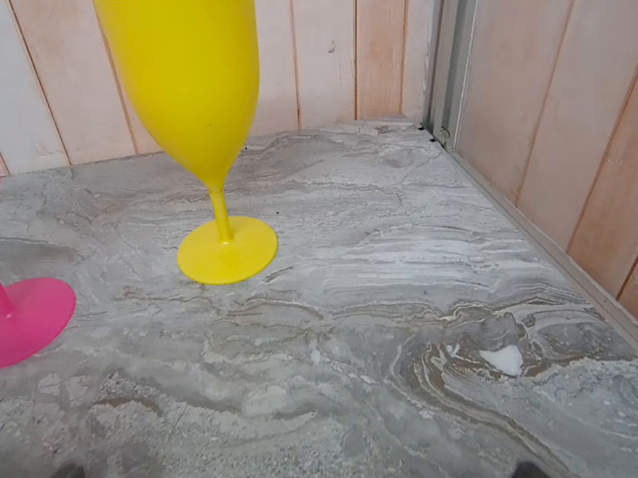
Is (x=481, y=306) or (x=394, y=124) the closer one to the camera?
(x=481, y=306)

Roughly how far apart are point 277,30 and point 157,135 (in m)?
0.255

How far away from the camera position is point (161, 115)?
0.746 feet

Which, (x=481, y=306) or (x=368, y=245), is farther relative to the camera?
(x=368, y=245)

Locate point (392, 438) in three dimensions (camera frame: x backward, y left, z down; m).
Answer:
(-0.208, -0.034, 0.089)

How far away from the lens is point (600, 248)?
34.9 cm

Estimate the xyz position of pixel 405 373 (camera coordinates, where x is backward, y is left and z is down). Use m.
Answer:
(-0.236, -0.046, 0.068)

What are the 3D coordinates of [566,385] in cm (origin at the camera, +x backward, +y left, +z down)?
(-22.7, -12.5, 7.0)

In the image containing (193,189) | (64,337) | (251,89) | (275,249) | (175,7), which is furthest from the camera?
(193,189)

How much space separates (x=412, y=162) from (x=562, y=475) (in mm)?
273

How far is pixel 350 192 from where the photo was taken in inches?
14.78

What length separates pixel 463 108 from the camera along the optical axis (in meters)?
0.495

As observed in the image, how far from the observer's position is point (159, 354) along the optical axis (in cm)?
25.0

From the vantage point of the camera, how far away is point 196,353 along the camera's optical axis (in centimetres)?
25.0

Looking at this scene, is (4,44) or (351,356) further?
(4,44)

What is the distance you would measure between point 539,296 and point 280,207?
0.200 m

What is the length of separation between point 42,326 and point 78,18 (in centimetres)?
28.7

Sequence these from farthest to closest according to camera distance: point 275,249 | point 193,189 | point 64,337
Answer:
point 193,189 > point 275,249 > point 64,337

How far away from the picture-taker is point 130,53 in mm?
208

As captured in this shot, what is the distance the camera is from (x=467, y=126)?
1.627 ft

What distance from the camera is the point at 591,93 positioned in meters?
0.334

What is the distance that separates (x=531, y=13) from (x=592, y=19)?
0.215 ft

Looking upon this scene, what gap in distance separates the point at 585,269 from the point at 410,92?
0.260m
